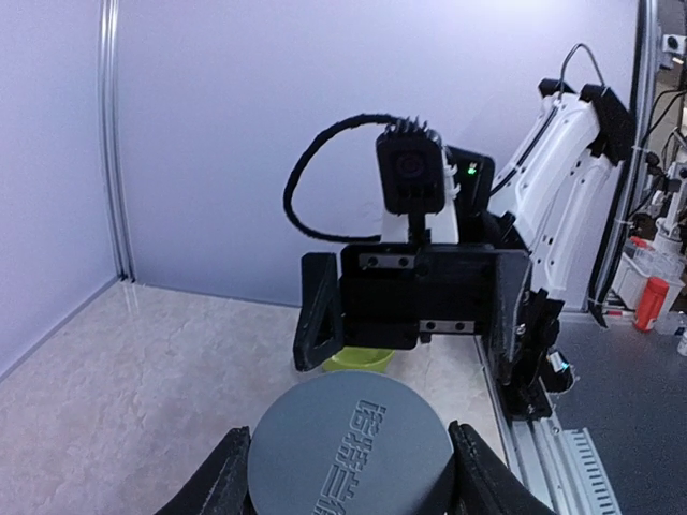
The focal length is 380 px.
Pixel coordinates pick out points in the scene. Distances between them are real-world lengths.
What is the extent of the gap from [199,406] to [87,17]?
0.710m

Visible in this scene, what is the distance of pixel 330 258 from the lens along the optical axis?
0.220 m

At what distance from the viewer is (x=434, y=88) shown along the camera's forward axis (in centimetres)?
57.2

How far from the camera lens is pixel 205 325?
590mm

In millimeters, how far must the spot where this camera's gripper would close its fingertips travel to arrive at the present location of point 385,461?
19

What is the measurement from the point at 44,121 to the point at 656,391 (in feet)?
3.657

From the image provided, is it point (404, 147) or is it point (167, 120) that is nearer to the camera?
point (404, 147)

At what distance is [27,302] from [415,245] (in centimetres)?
63.6

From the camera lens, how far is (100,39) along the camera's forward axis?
1.804 ft

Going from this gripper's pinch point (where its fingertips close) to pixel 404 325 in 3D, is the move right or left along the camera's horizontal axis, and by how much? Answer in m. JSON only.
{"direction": "right", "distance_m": 0.036}

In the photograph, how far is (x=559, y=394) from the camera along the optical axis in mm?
467

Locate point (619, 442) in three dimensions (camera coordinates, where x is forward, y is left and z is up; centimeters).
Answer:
(36.8, -36.5, -24.5)

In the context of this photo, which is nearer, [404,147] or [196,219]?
[404,147]

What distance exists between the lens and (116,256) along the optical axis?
2.427 feet

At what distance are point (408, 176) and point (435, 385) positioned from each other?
0.381 metres

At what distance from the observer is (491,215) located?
0.305m

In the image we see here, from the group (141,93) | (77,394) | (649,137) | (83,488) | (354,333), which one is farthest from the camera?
(141,93)

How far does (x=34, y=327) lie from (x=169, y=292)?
0.274 meters

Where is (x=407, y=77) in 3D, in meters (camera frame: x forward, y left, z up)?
(0.570, -0.103, 0.296)

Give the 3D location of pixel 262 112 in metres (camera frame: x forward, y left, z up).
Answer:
(0.619, 0.143, 0.254)

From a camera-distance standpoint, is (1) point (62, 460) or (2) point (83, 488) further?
(1) point (62, 460)

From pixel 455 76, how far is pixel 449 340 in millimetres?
436

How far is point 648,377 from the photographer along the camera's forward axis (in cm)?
48.2

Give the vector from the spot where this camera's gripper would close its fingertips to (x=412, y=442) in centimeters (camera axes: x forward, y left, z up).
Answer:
(-1.5, -1.4, 0.8)

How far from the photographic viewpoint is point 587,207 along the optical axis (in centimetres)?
37.4

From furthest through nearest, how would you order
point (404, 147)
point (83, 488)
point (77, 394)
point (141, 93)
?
point (141, 93), point (77, 394), point (83, 488), point (404, 147)

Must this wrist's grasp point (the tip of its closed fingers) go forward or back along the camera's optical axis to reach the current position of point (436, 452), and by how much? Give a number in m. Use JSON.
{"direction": "back", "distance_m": 0.017}
